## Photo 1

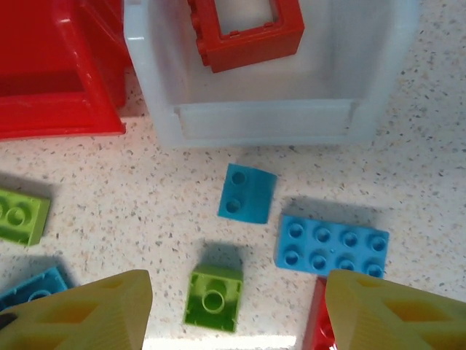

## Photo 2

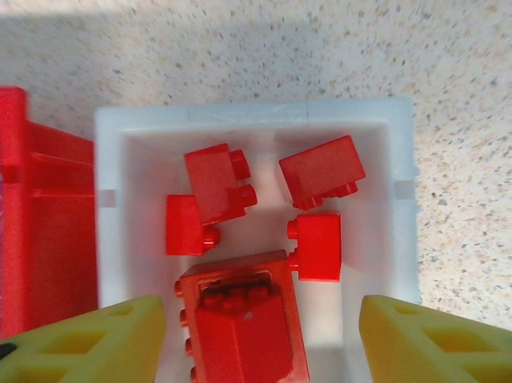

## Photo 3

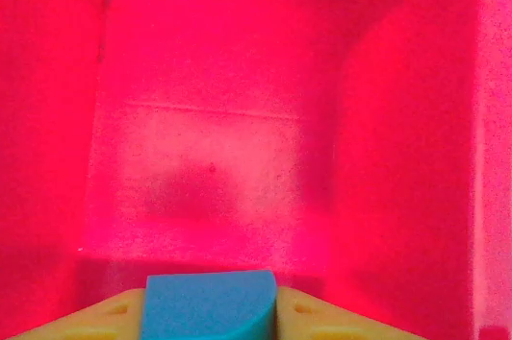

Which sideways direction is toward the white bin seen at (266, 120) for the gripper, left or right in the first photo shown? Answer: right
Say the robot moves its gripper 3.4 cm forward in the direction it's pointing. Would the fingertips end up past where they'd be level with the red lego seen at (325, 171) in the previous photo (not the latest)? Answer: nope
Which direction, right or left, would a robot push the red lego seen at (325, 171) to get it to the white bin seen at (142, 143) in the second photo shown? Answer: left
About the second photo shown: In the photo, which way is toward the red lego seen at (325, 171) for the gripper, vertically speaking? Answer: up
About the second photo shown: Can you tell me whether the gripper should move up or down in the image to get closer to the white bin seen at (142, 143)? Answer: up
